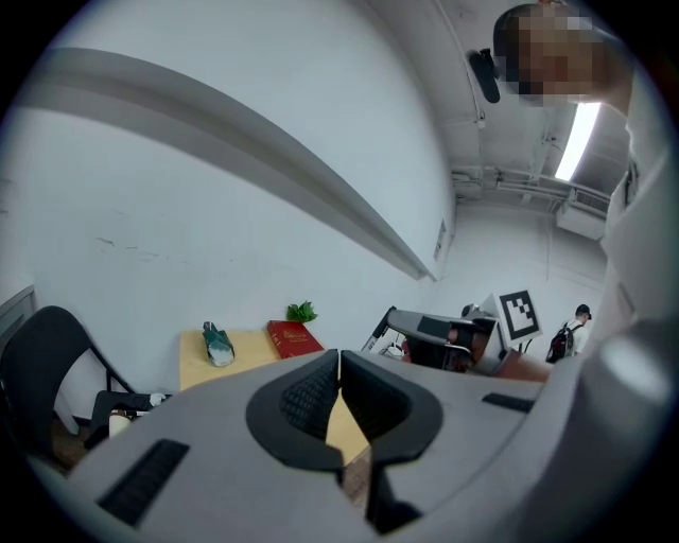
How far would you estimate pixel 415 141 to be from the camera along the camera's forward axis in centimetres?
100.1

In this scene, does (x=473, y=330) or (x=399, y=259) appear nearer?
(x=473, y=330)

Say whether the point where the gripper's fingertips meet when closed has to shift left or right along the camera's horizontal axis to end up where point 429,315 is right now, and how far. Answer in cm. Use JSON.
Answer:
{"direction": "right", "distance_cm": 10.3}

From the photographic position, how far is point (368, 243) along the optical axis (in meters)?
1.124

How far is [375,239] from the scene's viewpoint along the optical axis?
3.830 feet

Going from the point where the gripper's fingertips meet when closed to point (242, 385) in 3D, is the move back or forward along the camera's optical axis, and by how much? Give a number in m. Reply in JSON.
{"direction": "back", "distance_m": 0.051}

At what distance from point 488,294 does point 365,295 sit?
2.261m

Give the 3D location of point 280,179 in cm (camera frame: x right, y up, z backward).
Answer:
(-24.3, 38.1, -58.8)

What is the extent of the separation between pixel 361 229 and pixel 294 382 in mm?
1029

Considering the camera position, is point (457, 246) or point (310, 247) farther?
point (457, 246)

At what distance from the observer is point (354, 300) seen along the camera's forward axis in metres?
1.187

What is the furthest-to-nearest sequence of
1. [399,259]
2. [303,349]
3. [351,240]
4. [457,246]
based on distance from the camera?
[457,246], [399,259], [351,240], [303,349]

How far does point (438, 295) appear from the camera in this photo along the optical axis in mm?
2490

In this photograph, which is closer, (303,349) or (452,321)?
(452,321)

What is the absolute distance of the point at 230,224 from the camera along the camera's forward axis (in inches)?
20.07

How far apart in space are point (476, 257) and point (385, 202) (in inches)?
98.18

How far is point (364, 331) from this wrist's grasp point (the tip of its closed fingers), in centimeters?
143.7

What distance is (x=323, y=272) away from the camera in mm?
892

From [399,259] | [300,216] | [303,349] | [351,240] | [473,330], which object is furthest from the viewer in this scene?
[399,259]

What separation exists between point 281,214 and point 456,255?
2.964 m

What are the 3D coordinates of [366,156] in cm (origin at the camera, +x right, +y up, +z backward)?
(13.0, 55.8, -67.1)

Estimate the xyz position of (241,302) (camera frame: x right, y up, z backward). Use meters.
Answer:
(-0.414, -0.132, -0.609)

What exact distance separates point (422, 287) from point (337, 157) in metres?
2.429

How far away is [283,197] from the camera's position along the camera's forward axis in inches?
24.55

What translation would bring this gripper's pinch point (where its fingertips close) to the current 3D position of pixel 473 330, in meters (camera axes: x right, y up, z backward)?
(0.152, -0.017, -0.042)

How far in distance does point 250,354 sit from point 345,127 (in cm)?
98.3

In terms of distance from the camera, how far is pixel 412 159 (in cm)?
101.0
